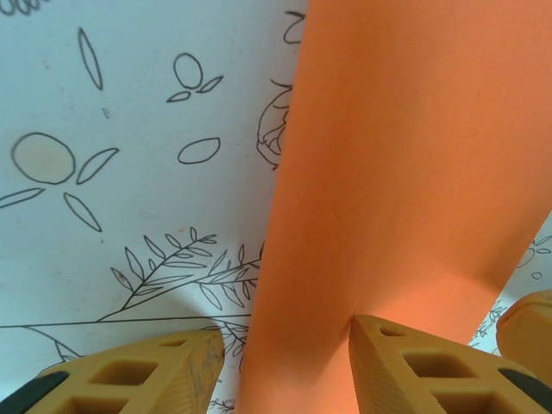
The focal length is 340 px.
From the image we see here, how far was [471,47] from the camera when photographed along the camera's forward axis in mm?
66

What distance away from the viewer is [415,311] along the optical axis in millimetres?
106

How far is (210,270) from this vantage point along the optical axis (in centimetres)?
7.8

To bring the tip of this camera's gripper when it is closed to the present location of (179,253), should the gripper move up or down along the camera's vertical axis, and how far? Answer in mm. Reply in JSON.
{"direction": "up", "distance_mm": 25}

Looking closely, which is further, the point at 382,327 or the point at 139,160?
the point at 382,327

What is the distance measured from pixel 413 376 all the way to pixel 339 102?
52 millimetres

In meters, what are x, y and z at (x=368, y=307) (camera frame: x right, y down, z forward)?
(0.027, 0.028, 0.096)

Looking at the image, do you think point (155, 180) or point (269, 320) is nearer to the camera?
point (155, 180)

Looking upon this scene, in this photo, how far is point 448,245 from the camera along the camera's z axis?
95 millimetres

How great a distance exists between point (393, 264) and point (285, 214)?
0.037 m

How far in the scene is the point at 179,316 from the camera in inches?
3.24

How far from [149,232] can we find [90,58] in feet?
0.108

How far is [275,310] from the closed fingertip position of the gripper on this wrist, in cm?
1.2

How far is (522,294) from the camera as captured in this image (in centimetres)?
11.9

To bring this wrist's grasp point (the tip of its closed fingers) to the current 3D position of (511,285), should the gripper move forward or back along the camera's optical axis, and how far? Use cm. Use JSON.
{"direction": "forward", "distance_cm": 2.1}

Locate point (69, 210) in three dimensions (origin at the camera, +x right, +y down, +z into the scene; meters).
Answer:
(-0.037, 0.001, 0.062)

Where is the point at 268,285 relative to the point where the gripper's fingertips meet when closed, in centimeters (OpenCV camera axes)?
(-0.3, -1.6, -1.1)

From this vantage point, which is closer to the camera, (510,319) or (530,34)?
(530,34)

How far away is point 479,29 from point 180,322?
9.0cm

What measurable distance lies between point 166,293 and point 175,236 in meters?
0.016

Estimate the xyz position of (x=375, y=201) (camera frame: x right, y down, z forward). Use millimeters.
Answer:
(23, -1, 77)

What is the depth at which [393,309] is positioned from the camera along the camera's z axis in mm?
101

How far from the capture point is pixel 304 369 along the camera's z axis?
9.9 centimetres

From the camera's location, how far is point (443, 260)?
0.320ft

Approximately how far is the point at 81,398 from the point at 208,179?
4.5 centimetres
